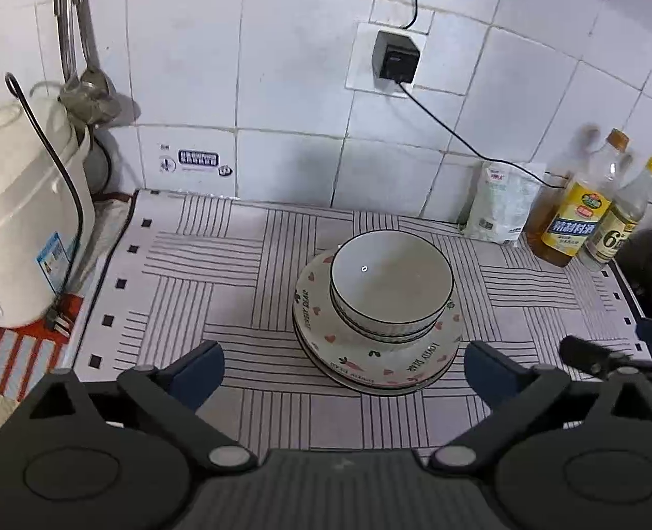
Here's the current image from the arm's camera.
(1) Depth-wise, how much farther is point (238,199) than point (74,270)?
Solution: 14.1 centimetres more distance.
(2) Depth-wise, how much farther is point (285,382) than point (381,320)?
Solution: 6.9 centimetres more distance.
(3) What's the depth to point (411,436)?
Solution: I'd estimate 38.5 centimetres.
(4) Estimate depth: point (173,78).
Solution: It's roughly 42.7 centimetres from the lens.
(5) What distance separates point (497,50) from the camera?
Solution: Its depth is about 40.3 centimetres.
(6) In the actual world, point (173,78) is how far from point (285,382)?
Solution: Straight line: 39.7 centimetres.
